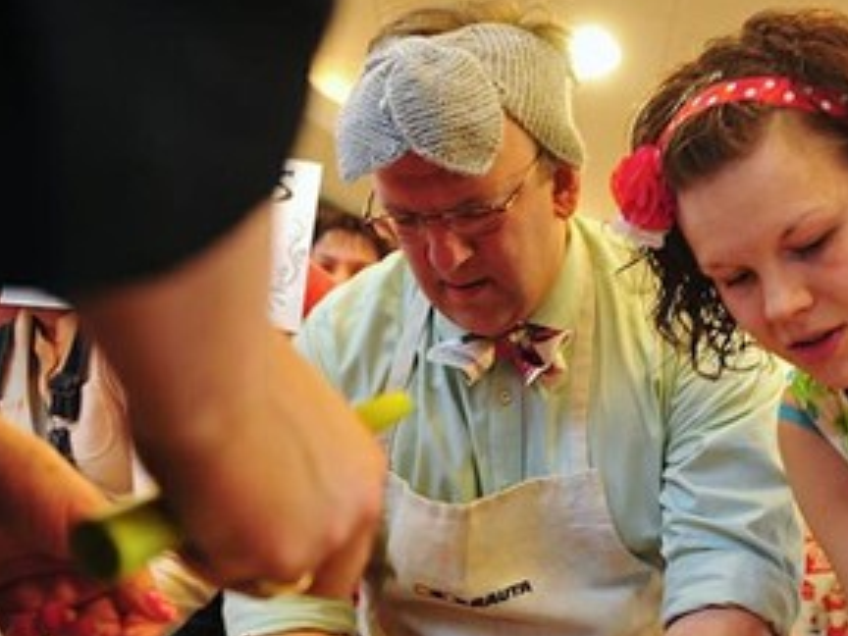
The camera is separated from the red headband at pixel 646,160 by 152.8 centimetres.
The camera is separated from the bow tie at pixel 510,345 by 170.3 centimetres.
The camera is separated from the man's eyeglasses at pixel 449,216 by 162.8 centimetres.
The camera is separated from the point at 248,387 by 92.3 centimetres.
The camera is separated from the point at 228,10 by 88.3 centimetres.
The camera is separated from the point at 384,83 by 162.0 centimetres.
